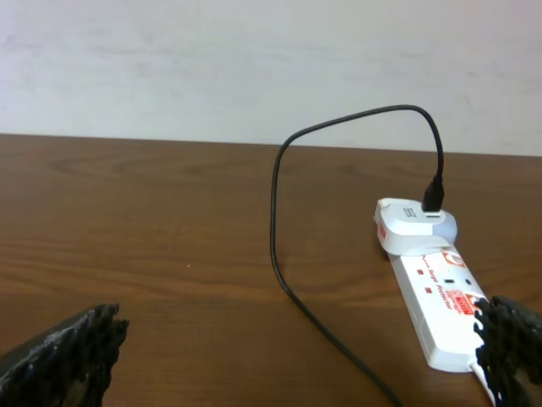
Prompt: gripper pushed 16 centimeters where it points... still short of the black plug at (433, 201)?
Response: Yes

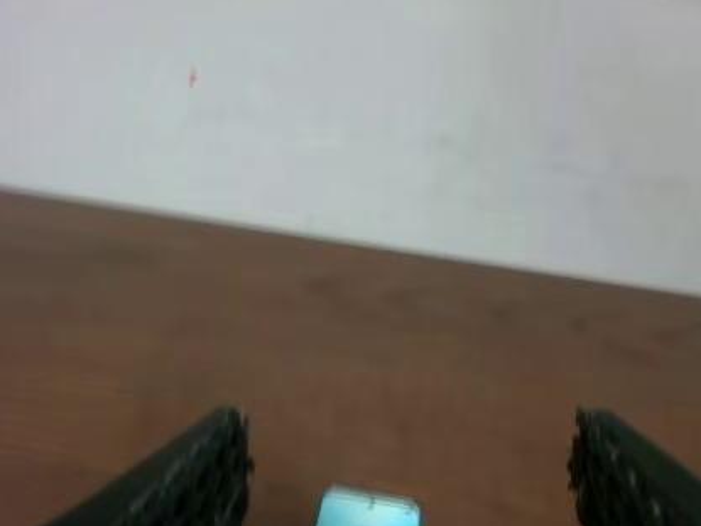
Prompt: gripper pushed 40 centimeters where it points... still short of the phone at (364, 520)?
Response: No

